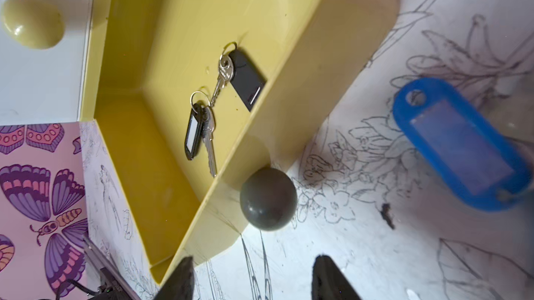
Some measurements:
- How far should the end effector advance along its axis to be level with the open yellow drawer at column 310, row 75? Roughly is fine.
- 3 cm
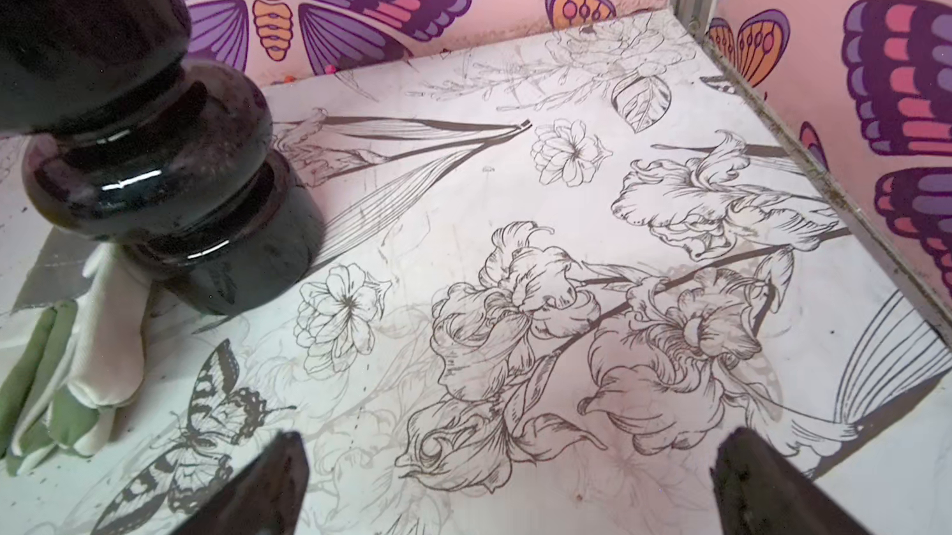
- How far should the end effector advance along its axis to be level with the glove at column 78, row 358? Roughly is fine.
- 7 cm
